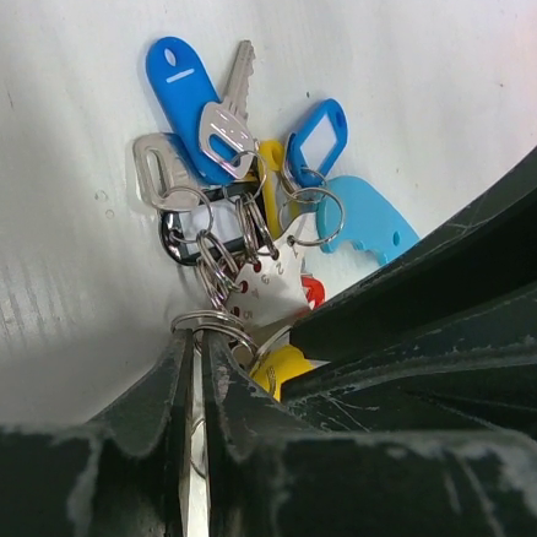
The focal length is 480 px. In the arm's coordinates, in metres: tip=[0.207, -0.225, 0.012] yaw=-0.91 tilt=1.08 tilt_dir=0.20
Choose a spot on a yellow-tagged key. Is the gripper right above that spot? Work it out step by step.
Yellow-tagged key: at (285, 364)
Where the gripper would land: (196, 339)
Gap right in the image ≈ 0.018 m
Gap up in the image ≈ -0.008 m
Image right, in the arm's axes = (cos(yaw), sin(yaw)) = (cos(-0.91), sin(-0.91)) = (0.614, -0.790)
Image up, in the arm's axes = (-sin(yaw), cos(yaw)) = (0.790, 0.614)
Move = gap right × image right + gap up × image up = 0.018 × (0.614, -0.790) + (-0.008) × (0.790, 0.614) = (0.005, -0.019) m
Target = tip + move = (0.207, -0.225) + (0.005, -0.019) = (0.212, -0.244) m
Length of the move = √(0.005² + (-0.019)²) = 0.01965 m
Lined up (within 0.02 m)? 0.01965 < 0.02, so yes
